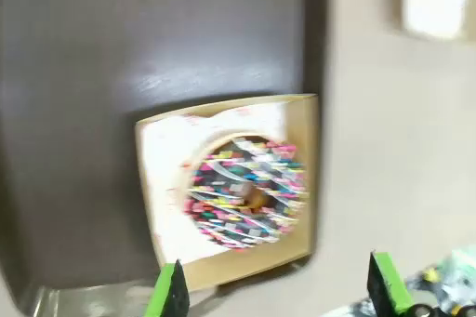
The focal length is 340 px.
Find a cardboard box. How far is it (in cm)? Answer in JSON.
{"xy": [231, 266], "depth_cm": 27.8}
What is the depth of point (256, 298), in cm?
33.7
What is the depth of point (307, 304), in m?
0.373
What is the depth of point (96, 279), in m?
0.255
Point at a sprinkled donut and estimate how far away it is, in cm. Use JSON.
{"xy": [247, 191], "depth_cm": 25.3}
